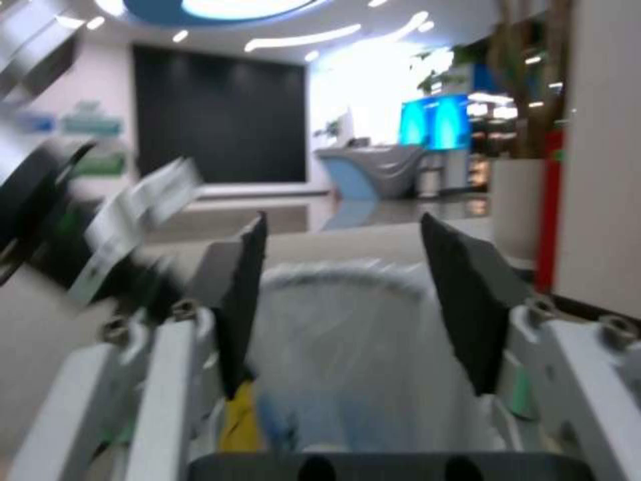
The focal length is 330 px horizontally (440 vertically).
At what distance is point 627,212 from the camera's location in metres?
1.071

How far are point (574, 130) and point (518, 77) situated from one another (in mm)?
592

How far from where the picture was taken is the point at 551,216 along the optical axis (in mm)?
1399

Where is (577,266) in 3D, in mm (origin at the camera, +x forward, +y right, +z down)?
(1209, 981, 79)

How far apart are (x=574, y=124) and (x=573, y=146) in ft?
0.202

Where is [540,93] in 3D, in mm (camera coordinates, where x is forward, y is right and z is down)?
(1619, 1125, -558)

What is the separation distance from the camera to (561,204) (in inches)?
49.29

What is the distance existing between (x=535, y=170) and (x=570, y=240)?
14.81 inches

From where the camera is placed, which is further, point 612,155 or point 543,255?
point 543,255

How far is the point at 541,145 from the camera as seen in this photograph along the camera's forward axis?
1.604 metres

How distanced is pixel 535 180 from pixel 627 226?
0.477m

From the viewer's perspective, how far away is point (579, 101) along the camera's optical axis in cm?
118.2

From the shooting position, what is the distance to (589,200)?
45.90 inches

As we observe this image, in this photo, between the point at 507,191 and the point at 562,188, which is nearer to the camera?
the point at 562,188

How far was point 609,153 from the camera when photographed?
1.107 meters

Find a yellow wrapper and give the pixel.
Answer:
[239, 413]

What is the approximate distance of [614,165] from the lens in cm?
109.7
